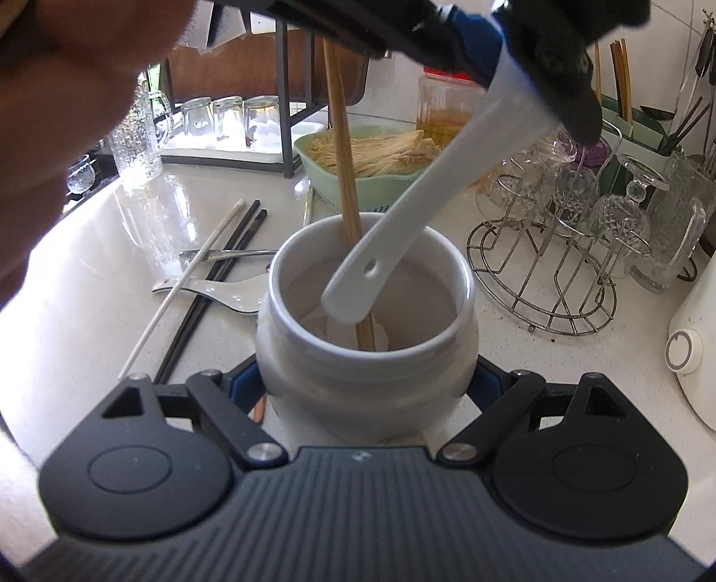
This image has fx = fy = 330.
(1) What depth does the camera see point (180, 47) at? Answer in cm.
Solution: I'd estimate 39.3 centimetres.
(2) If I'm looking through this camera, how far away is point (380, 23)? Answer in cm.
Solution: I'd estimate 7.5 centimetres.
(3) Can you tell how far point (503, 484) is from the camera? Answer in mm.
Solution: 45 millimetres.
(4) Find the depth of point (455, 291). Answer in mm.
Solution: Maybe 101 millimetres.
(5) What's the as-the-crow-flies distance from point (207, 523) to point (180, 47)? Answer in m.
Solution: roughly 0.619 metres
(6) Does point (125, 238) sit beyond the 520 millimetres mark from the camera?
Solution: no
